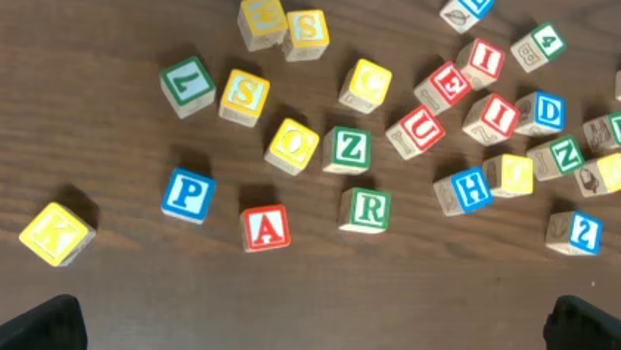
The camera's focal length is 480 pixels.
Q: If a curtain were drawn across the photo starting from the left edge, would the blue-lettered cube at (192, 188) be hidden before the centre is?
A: yes
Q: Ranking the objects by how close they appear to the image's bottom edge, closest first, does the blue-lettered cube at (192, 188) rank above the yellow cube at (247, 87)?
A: yes
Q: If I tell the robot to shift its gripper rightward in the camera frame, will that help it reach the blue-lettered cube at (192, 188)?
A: no
